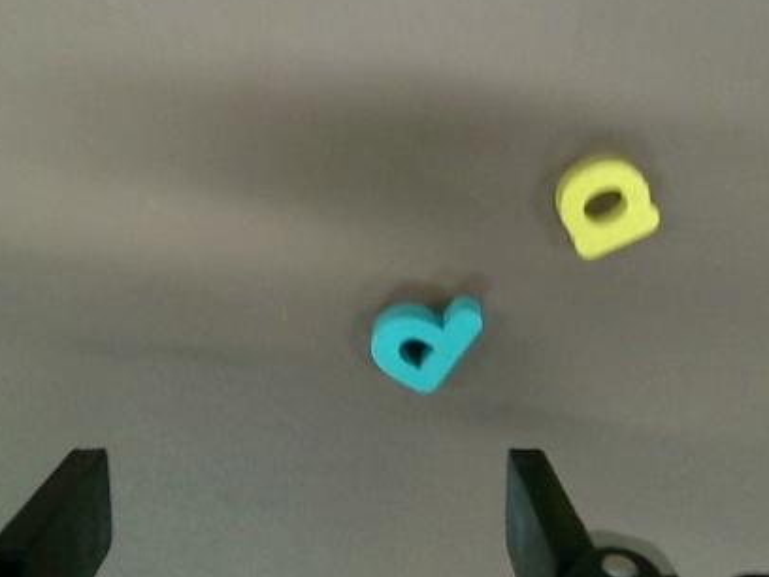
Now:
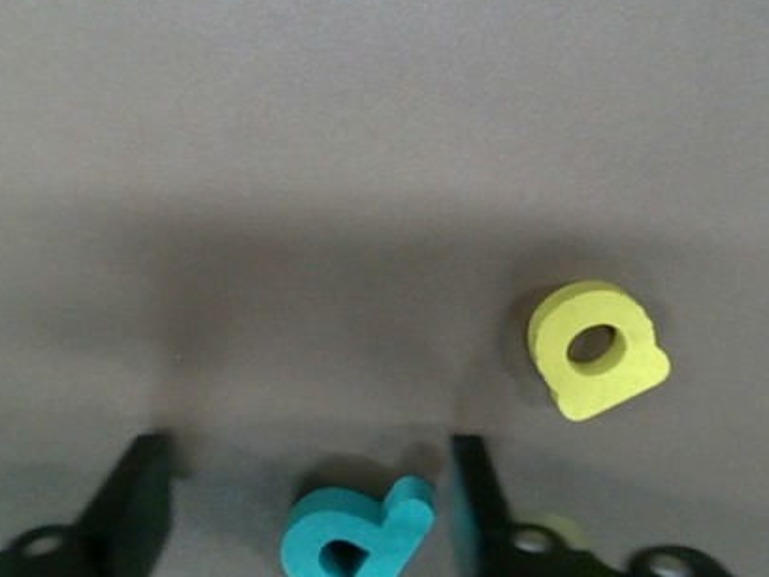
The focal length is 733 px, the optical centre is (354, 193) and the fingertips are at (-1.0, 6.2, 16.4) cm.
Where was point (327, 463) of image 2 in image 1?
[404, 283]
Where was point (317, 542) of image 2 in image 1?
[396, 340]
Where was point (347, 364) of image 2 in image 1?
[418, 213]
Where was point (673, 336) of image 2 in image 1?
[664, 195]
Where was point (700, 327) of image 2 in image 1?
[685, 188]
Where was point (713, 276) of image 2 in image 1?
[698, 148]
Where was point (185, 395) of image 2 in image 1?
[295, 233]
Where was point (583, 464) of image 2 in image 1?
[592, 290]
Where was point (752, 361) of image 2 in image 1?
[724, 215]
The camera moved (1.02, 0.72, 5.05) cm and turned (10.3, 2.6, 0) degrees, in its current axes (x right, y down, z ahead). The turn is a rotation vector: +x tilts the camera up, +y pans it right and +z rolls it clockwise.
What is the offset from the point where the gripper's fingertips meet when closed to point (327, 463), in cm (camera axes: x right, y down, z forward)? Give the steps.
Same point in image 1: (404, 283)
Lens distortion: small
Without the rotation = (404, 283) rotated by (-10.3, -2.6, 0) degrees = (372, 421)
Parallax in x = 372 − 327 = 45 px
Pixels from centre = 372 − 354 = 18 px
Depth = (focal length × move right − pixels from centre × move ahead) ÷ parallax = (733 × 1.02 − 18 × 5.05) ÷ 45 = (747.66 − 90.9) ÷ 45 = 656.76 ÷ 45 = 14.6 cm
Right of the camera = (x − centre x) × depth ÷ focal length = (327 − 354) × 14.6 ÷ 733 = -0.5 cm
Down from the camera = (y − centre y) × depth ÷ focal length = (463 − 193) × 14.6 ÷ 733 = 5.4 cm
From the fingertips = (right, down, depth) − fingertips = (-0.5, 5.4, 14.6) − (-1.0, 6.2, 16.4) = (0.5, -0.8, -1.8) cm
Is that point where the fingertips would close? yes
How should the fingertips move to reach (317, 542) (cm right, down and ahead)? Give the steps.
Same point in image 1: (396, 340)
Lens distortion: small
Without the rotation = (396, 340) rotated by (-10.3, -2.6, 0) degrees = (364, 483)
Parallax in y = 483 − 542 = -59 px
Pixels from centre = 483 − 193 = 290 px
Depth = (focal length × move down − pixels from centre × move ahead) ÷ parallax = (733 × 0.72 − 290 × 5.05) ÷ (-59) = (527.76 − 1464.5) ÷ (-59) = -936.74 ÷ (-59) = 15.9 cm
Right of the camera = (x − centre x) × depth ÷ focal length = (317 − 354) × 15.9 ÷ 733 = -0.8 cm
Down from the camera = (y − centre y) × depth ÷ focal length = (542 − 193) × 15.9 ÷ 733 = 7.6 cm
From the fingertips = (right, down, depth) − fingertips = (-0.8, 7.6, 15.9) − (-1.0, 6.2, 16.4) = (0.2, 1.4, -0.5) cm
Is that point where the fingertips would close? maybe
